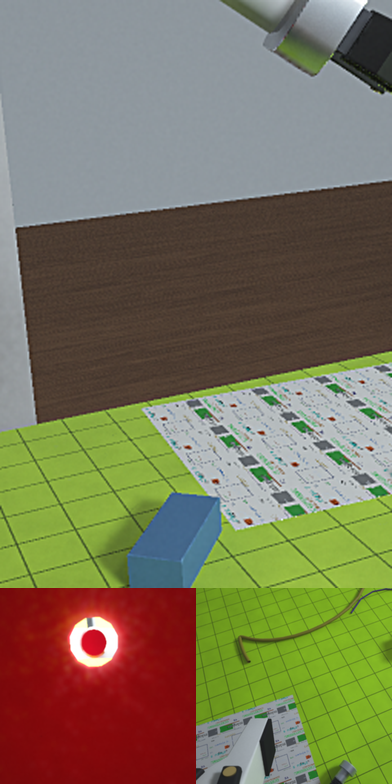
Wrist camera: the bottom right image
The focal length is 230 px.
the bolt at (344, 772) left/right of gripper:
Right.
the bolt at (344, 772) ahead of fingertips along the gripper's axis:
13.3 cm.
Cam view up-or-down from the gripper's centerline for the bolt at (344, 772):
Down.
